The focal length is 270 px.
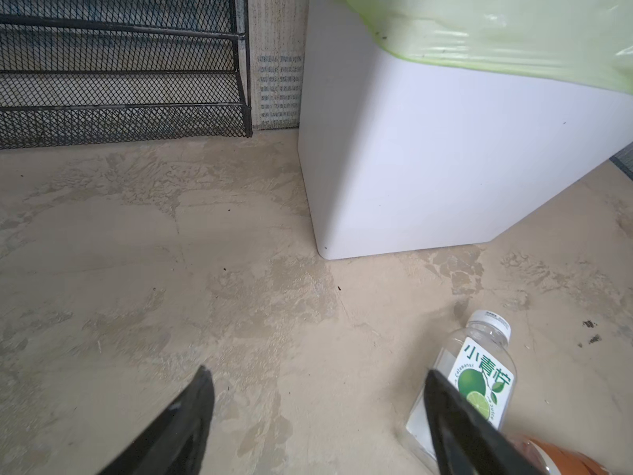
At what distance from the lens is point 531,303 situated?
0.350 m

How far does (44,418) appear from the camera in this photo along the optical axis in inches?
8.85

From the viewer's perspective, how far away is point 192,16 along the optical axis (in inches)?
12.16

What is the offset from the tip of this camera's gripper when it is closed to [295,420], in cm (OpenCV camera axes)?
(-1.9, 11.0, 15.5)

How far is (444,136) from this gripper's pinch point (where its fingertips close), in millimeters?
168

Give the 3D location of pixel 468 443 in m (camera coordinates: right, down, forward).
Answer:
(0.040, 0.050, 0.070)

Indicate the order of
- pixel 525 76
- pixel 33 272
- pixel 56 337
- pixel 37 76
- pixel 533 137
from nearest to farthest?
pixel 525 76, pixel 533 137, pixel 56 337, pixel 33 272, pixel 37 76

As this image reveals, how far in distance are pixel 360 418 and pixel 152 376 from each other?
19.8 centimetres

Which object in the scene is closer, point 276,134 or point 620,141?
point 620,141

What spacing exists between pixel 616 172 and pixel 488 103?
63.1 cm

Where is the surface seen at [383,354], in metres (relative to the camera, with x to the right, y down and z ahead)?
(0.073, 0.118, 0.290)

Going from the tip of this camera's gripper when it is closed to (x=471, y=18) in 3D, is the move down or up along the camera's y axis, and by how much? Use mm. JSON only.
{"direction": "up", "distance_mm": 143}

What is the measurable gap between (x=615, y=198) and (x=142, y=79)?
0.810 meters

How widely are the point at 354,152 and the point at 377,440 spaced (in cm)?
24.4

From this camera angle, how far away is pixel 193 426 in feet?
0.261

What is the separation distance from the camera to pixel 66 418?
227mm

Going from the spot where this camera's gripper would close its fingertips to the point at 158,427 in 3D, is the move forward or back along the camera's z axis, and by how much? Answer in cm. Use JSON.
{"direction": "back", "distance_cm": 2.6}

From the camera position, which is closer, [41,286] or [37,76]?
[41,286]

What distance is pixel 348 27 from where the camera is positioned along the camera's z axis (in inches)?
6.69

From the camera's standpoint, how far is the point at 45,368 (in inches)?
9.49

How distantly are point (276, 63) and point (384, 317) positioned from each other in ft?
1.182

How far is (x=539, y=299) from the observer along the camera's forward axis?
0.356 m

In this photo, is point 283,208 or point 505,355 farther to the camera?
point 283,208

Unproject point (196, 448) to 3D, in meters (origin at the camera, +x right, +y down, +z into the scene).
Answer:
(-0.037, 0.060, 0.083)

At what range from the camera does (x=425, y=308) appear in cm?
32.4

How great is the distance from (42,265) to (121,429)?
0.183 metres

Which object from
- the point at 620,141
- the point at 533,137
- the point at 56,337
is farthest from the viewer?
the point at 56,337
